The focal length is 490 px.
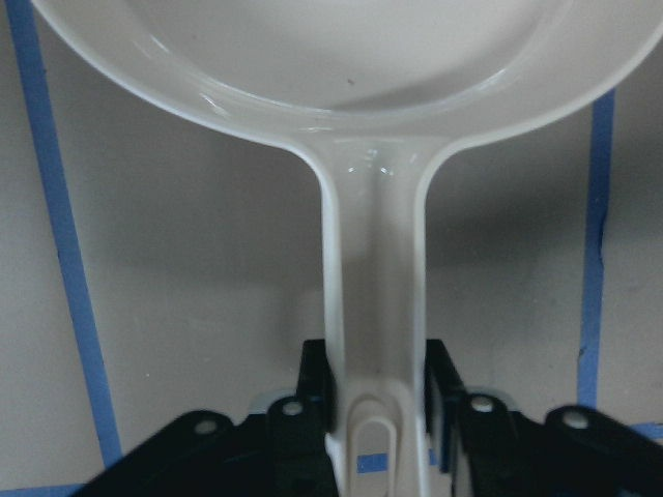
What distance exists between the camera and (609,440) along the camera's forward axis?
97 millimetres

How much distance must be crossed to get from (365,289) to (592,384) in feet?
0.53

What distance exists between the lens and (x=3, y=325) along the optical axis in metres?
0.22

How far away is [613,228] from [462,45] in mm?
111

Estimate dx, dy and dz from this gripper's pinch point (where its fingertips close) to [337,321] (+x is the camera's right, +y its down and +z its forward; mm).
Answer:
(-12, -17, -15)

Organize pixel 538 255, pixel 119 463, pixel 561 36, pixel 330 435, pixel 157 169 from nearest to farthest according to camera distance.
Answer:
pixel 119 463
pixel 330 435
pixel 561 36
pixel 157 169
pixel 538 255

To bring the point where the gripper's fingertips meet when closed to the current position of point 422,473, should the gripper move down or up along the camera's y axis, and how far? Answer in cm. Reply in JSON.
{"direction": "down", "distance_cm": 2.8}

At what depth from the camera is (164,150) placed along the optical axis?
0.20 meters

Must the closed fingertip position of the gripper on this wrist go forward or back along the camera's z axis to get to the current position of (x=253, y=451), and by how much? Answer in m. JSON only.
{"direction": "back", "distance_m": 0.057}

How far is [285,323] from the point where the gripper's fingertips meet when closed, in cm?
7.5

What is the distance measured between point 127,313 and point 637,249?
0.24m

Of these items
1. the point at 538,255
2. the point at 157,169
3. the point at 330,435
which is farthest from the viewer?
the point at 538,255

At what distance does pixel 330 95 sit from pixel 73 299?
144 millimetres

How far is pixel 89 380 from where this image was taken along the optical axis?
0.736 ft

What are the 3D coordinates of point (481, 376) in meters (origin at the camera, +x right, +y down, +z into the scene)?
(0.069, 0.063, 0.237)

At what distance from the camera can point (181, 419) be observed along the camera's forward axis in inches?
4.19

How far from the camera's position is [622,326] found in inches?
9.32

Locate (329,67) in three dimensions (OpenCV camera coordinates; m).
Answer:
(-0.004, -0.071, 0.190)

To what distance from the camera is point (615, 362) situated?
241 millimetres

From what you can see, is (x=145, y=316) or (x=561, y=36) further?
(x=145, y=316)

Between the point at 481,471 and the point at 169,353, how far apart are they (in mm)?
176

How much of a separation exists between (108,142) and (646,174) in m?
0.24

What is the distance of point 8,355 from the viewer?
0.718 feet

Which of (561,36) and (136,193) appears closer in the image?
(561,36)

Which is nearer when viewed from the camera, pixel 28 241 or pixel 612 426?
pixel 612 426

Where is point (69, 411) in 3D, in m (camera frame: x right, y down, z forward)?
(-0.127, 0.077, 0.227)

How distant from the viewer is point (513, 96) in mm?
177
